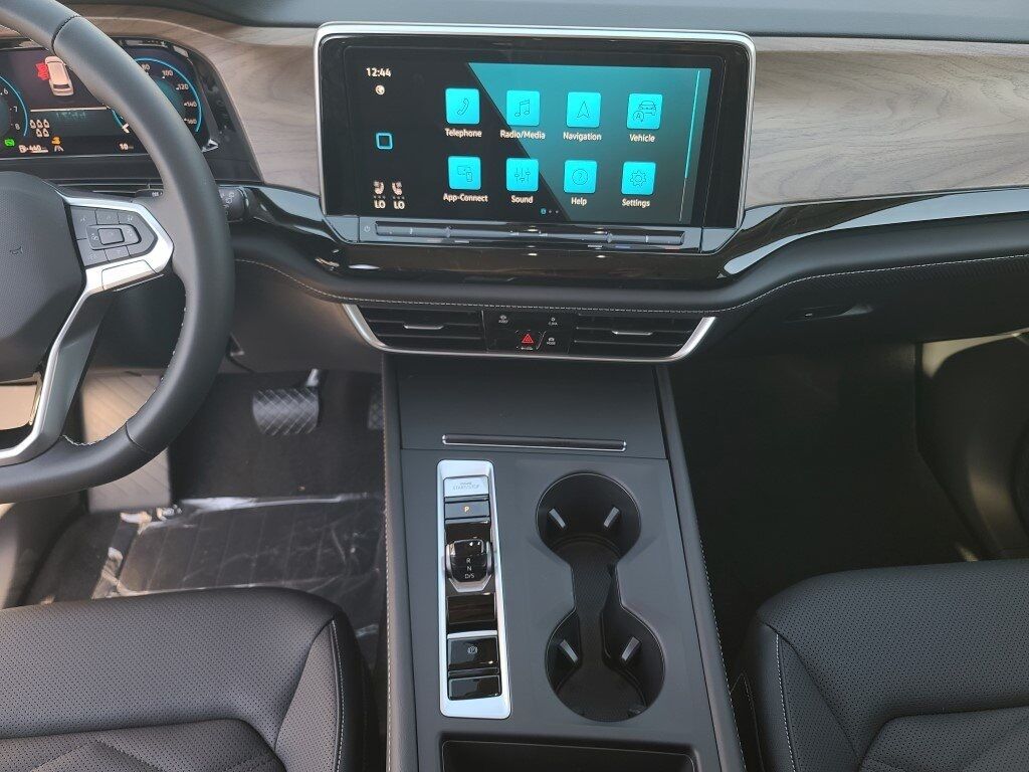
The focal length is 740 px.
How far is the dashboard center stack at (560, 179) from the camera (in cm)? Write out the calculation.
Edge pixels: (321, 191), (745, 191)
True size ~ 36.7 cm
Size in the image = 745 - 321 = 424 px
Distance from the camera = focal length * true size / size in the image = 740 * 36.7 / 424 = 64.1 cm
